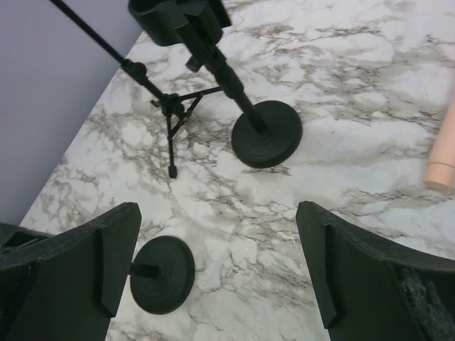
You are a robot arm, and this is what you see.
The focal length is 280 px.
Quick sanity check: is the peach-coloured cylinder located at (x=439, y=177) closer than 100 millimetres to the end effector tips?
no

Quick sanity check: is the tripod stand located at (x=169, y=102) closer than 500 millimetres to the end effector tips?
yes

